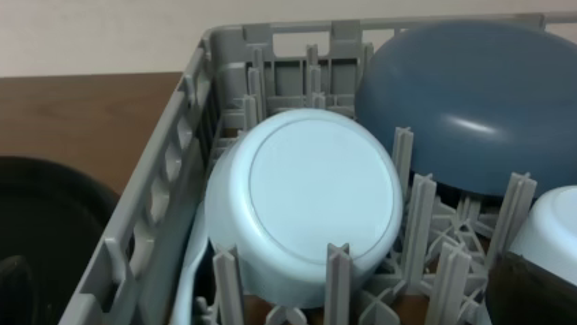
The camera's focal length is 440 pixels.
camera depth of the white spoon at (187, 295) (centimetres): 26.8
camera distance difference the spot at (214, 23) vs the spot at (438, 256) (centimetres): 26.5
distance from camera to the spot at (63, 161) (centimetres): 43.4
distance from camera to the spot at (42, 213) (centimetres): 36.2
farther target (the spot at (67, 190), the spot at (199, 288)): spot at (67, 190)
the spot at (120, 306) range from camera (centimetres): 21.0
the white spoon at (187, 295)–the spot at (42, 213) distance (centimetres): 17.7
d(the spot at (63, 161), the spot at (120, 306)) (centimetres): 27.7
